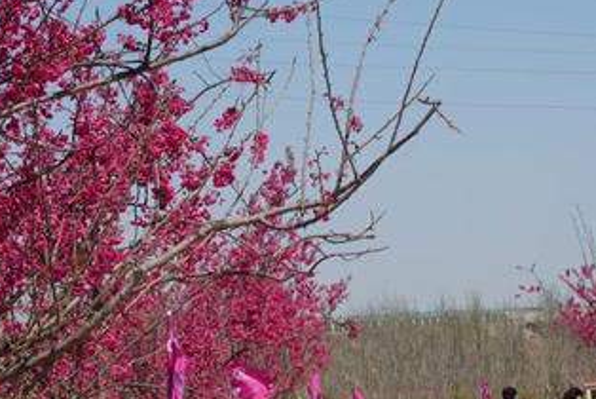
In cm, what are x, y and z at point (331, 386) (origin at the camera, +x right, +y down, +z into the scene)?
(108, 611, 4780)

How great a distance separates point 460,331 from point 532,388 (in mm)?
4818

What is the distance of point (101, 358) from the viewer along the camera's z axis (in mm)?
7332

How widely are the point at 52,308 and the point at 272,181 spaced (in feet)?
26.0

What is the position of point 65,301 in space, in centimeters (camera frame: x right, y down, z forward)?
(-77, 33, 479)

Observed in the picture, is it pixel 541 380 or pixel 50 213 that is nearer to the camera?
pixel 50 213

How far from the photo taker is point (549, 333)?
4480 cm

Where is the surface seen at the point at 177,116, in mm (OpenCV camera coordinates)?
(-494, -338, 5978)

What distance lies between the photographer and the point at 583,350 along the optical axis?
133ft

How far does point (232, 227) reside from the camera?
506cm

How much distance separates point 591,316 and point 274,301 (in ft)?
36.0

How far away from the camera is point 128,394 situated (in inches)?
465

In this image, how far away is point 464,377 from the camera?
47454 mm

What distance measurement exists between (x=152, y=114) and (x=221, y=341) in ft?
23.9

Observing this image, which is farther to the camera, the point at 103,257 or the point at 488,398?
the point at 488,398

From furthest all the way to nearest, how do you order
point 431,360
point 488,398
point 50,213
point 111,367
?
point 431,360 > point 488,398 > point 111,367 > point 50,213

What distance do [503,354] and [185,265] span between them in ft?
139

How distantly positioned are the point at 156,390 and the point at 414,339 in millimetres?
37889

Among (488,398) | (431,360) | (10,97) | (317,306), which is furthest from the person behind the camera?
(431,360)

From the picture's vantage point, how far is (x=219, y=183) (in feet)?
19.1

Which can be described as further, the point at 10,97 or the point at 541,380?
the point at 541,380

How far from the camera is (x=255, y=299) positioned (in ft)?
45.8

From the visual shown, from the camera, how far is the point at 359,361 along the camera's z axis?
157 feet
